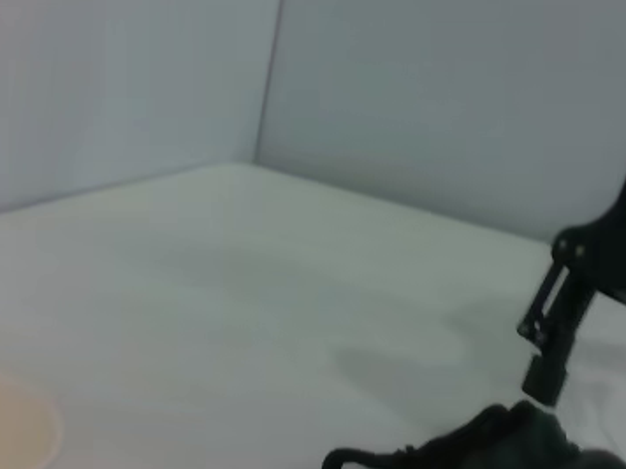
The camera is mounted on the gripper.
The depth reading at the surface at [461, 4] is 92.4 centimetres.
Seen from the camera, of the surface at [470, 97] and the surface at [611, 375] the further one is the surface at [470, 97].
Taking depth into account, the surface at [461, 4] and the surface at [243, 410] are 54.1 centimetres apart.
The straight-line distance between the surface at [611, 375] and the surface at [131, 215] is 34.3 centimetres.
